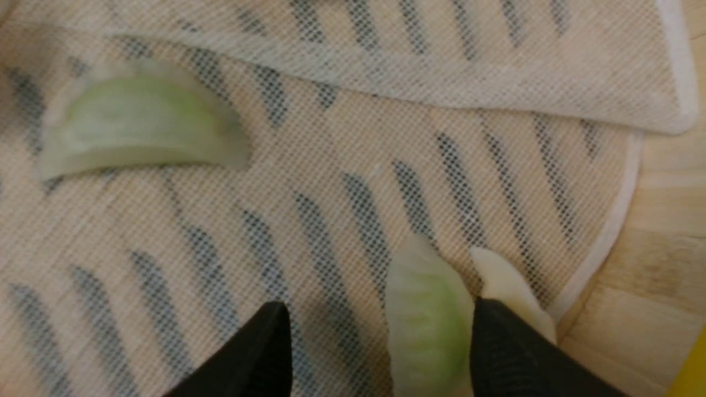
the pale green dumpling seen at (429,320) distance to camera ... 12.2 cm
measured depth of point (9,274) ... 11.7 cm
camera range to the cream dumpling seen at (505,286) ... 12.7 cm
